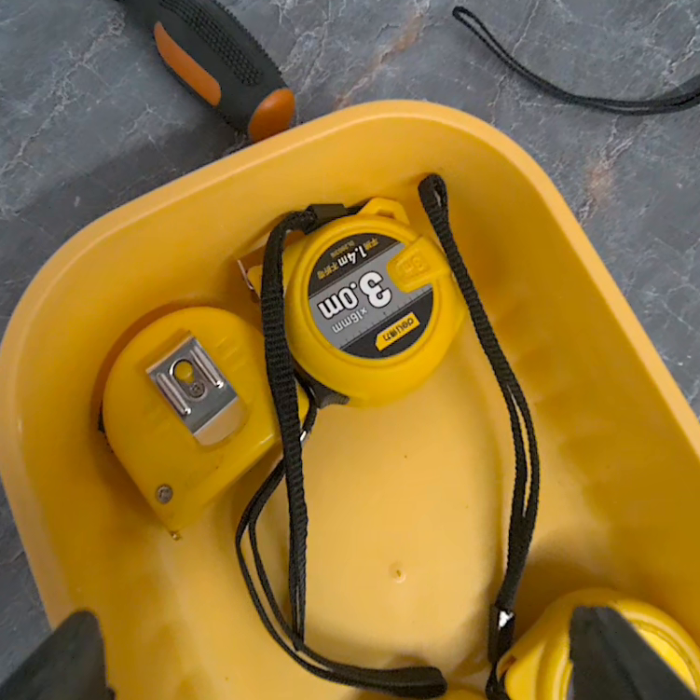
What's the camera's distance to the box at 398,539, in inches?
Roughly 8.3 inches.
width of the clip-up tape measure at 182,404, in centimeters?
5.0 centimeters wide.
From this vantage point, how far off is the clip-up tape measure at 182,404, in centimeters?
It's 19.2 centimeters away.
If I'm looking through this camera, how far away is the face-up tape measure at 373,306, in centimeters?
About 19.8 centimeters from the camera.
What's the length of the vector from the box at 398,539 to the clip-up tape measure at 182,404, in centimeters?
They're about 8.4 centimeters apart.
